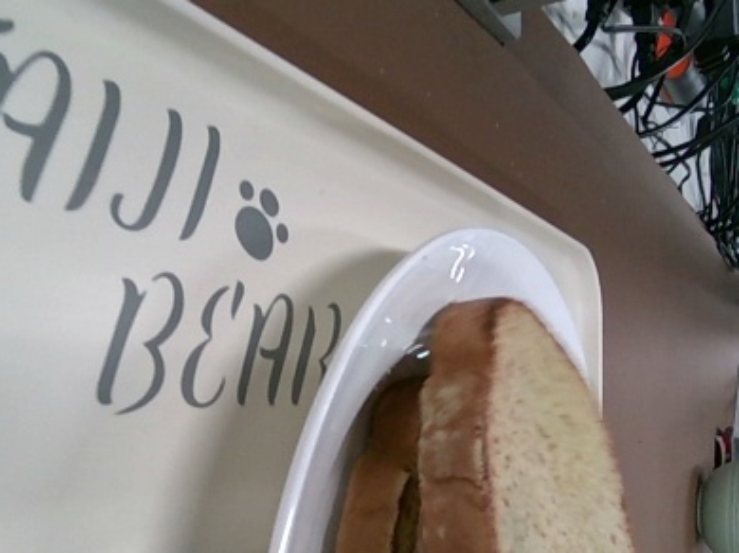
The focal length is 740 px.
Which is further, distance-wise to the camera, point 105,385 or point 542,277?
point 542,277

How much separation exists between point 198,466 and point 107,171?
0.221 ft

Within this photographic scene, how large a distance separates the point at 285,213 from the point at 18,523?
10.1cm

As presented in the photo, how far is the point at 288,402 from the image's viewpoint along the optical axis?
0.632 feet

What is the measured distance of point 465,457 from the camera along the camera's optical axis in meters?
0.167

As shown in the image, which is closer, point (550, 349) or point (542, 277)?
point (550, 349)

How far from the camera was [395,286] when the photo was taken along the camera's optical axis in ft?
0.564

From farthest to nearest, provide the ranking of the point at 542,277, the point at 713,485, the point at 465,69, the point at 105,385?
the point at 713,485
the point at 465,69
the point at 542,277
the point at 105,385

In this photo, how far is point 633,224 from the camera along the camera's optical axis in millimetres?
541

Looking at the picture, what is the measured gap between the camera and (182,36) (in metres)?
0.167

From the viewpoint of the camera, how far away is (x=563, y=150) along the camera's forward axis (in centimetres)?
40.8

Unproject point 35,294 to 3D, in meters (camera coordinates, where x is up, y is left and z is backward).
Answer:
(-0.003, 0.061, -0.133)

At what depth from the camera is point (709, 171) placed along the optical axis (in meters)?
0.905

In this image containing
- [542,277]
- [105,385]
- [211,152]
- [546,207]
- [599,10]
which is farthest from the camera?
[599,10]

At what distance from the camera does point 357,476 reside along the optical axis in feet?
0.629

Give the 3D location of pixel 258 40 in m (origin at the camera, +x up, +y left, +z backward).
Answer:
(0.061, 0.029, -0.195)

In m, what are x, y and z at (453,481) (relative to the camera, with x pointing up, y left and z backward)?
(-0.047, -0.019, -0.165)

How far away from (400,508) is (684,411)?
0.600m

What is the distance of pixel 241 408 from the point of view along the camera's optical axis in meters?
0.177

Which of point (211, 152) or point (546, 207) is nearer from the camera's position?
point (211, 152)

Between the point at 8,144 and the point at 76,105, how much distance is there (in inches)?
0.70

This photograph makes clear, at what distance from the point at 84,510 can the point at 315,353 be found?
81mm

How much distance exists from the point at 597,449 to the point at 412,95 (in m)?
0.136
